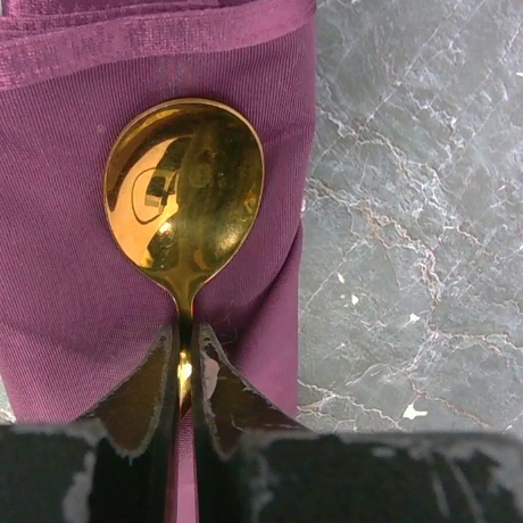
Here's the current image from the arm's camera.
To tow the napkin at (25, 84) further from the centre of the photo, which side of it should the rope be tied to, left or right? Format: JSON
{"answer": "left"}

If this image were displayed mirrored, would the part of the napkin at (25, 84) show up on the left or right half? Format: JSON
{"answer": "right"}

